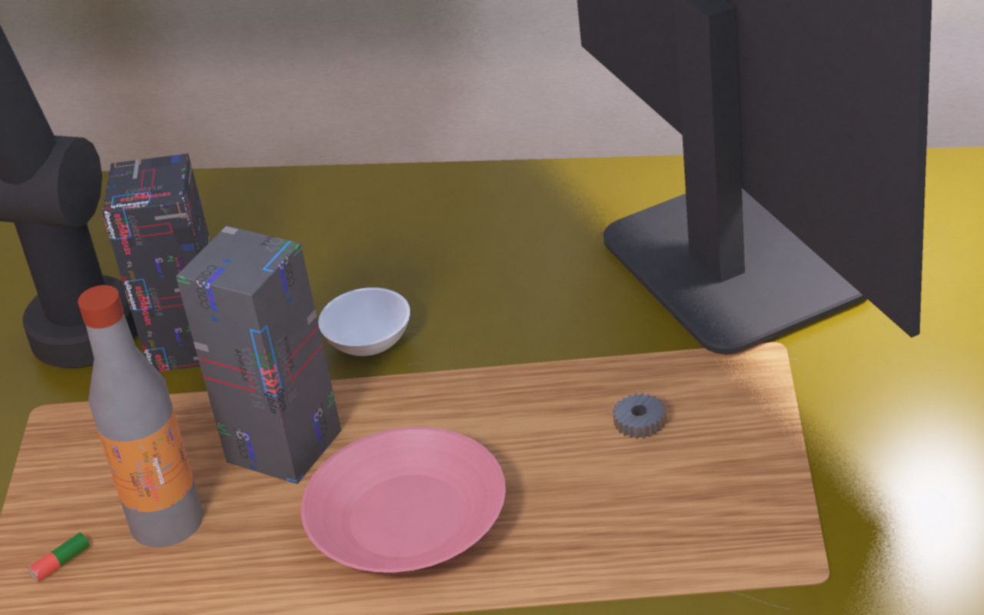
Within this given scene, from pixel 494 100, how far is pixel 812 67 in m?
0.613

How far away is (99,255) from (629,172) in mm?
522

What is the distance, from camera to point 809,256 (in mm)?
1693

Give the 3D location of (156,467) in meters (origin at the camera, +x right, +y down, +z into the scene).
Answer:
(-0.259, 0.123, 1.459)

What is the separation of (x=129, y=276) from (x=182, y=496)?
0.227 metres

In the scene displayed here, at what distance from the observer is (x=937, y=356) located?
1.586 meters

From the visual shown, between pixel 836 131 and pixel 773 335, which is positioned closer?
pixel 836 131

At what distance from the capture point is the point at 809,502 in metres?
1.468

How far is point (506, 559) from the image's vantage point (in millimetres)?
1456

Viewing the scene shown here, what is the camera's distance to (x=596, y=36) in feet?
5.912

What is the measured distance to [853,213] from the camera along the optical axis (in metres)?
1.465

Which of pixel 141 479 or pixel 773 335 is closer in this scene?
pixel 141 479

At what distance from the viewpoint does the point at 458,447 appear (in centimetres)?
153.3

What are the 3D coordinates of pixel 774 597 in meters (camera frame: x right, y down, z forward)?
(0.209, 0.214, 1.397)

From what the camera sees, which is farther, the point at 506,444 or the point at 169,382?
the point at 169,382

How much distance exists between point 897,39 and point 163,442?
2.044 feet

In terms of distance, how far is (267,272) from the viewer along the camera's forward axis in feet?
4.743
